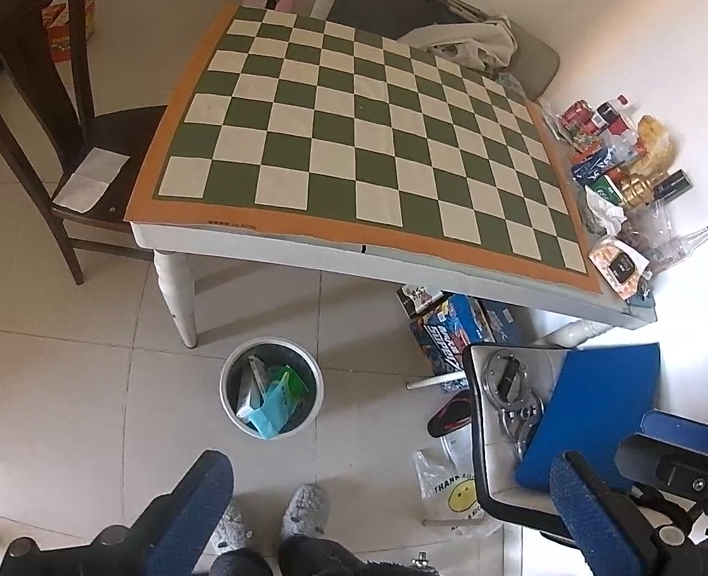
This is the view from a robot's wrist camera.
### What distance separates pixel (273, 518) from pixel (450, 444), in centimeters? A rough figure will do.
66 centimeters.

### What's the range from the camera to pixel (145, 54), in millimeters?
1523 millimeters.

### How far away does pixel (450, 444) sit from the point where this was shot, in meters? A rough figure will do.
1.25 meters.

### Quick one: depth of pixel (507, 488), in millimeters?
776 millimeters.

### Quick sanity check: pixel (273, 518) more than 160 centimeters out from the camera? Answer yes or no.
No.

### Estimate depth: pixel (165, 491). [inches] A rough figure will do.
35 inches.

